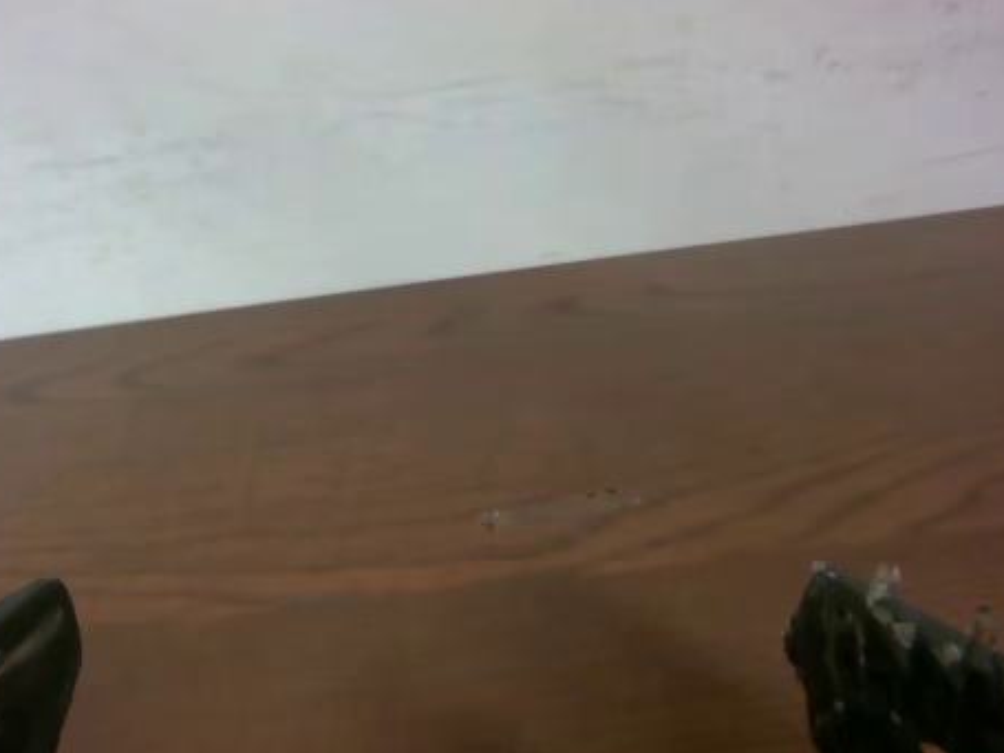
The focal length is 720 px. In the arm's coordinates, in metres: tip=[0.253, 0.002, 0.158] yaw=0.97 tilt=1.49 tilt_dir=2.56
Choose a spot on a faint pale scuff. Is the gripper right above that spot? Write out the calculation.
Faint pale scuff: at (557, 511)
Where the gripper would land: below the image
Offset right in the image ≈ 0.040 m
Offset up in the image ≈ 0.215 m
Image right, in the arm's axes = (cos(yaw), sin(yaw)) = (cos(0.97), sin(0.97)) = (0.565, 0.825)
Image up, in the arm's axes = (-sin(yaw), cos(yaw)) = (-0.825, 0.565)
Move = offset right · image right + offset up · image up = 0.040 · (0.565, 0.825) + 0.215 · (-0.825, 0.565) = (-0.155, 0.154) m
New position = tip + move = (0.253, 0.002) + (-0.155, 0.154) = (0.098, 0.156) m
Length of the move = √((-0.155)² + 0.154²) = 0.218 m
Lined up (within 0.02 m)? 0.218 ≥ 0.02, so no
